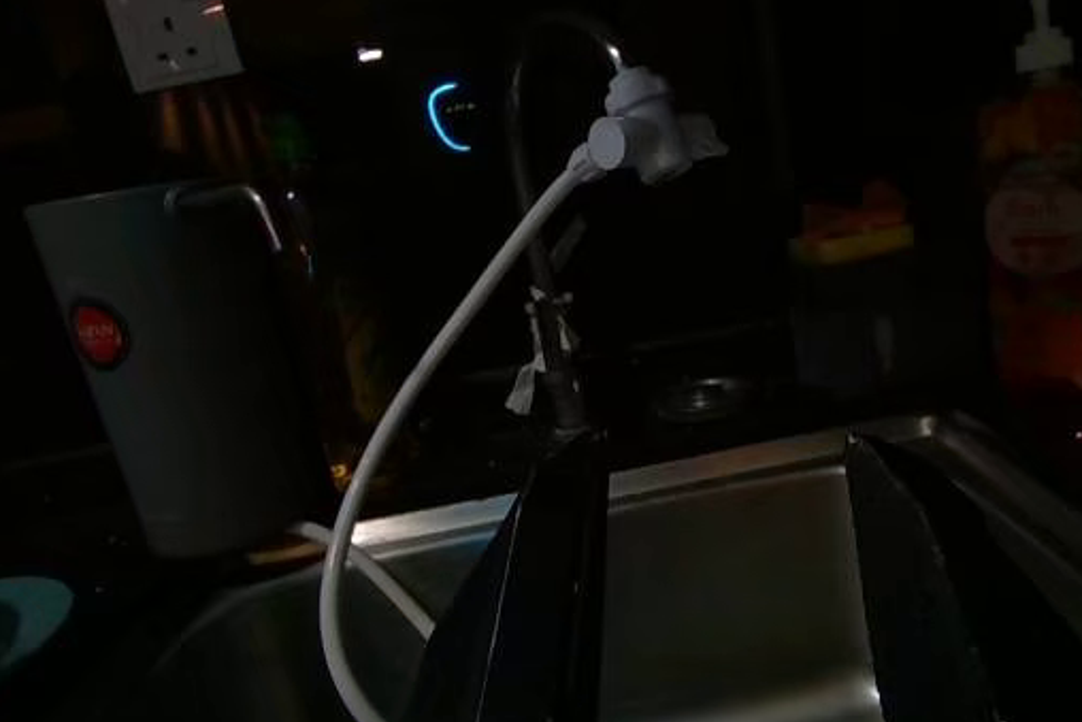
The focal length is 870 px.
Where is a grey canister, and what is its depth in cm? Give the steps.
Pixel: (162, 282)
Endpoints: (138, 188), (265, 537)
Size in pixels = sqrt((265 - 138)^2 + (537 - 188)^2) = 371 px
Actual size: about 23.9 cm
Distance from the camera = focal length * actual size / size in pixels = 870 * 23.9 / 371 = 56.0 cm
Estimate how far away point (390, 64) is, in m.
0.661
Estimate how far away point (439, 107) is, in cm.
67.1
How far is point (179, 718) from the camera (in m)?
0.506
